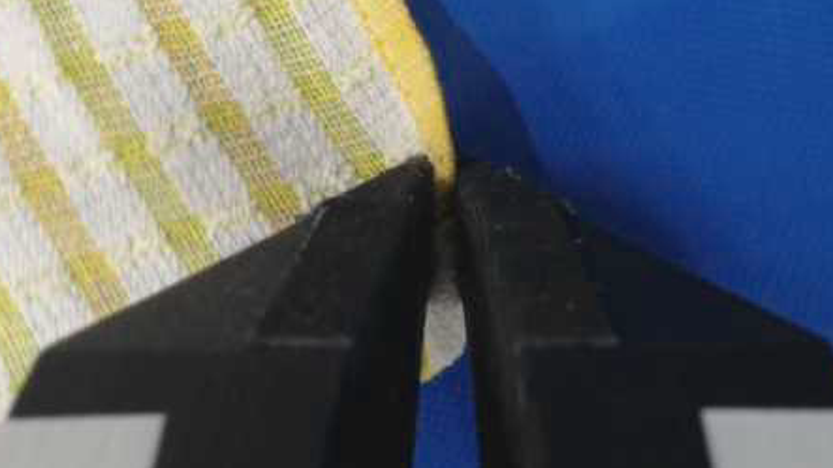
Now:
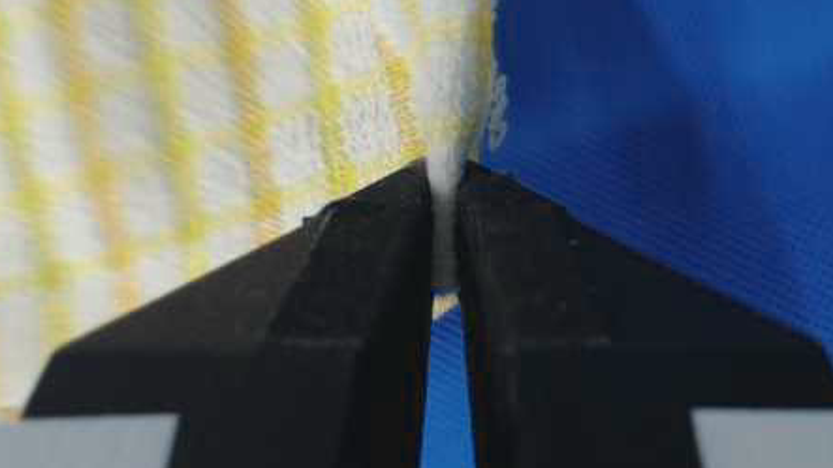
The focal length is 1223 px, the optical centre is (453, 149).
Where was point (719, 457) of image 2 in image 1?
on the gripper
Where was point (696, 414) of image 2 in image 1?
on the gripper
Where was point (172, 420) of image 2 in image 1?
on the gripper
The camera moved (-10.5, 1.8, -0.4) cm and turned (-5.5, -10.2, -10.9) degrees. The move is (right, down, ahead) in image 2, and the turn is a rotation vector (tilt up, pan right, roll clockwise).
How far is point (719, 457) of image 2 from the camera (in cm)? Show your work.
Same point in image 1: it moves with the camera, so can't triangulate
Depth ~ 7.5 cm
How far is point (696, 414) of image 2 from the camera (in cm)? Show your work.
Same point in image 1: it moves with the camera, so can't triangulate
Depth ~ 7.9 cm
